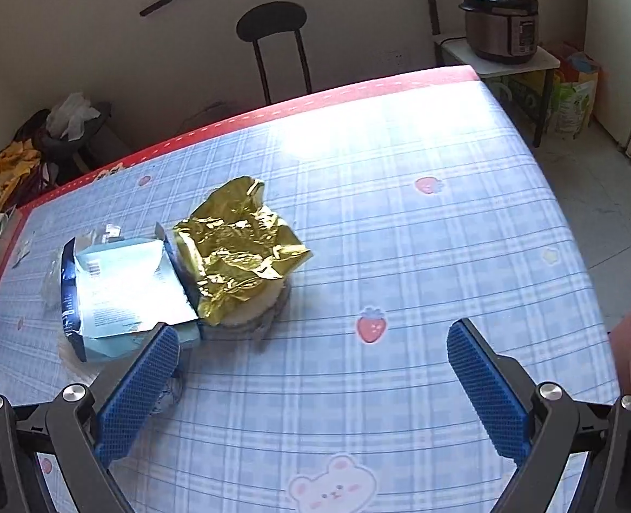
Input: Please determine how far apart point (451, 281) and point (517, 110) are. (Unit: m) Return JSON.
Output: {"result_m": 1.440}
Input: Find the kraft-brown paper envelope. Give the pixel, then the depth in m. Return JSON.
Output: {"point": null, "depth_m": null}
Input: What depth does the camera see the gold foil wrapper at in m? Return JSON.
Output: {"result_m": 0.326}
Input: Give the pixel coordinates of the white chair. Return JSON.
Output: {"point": null}
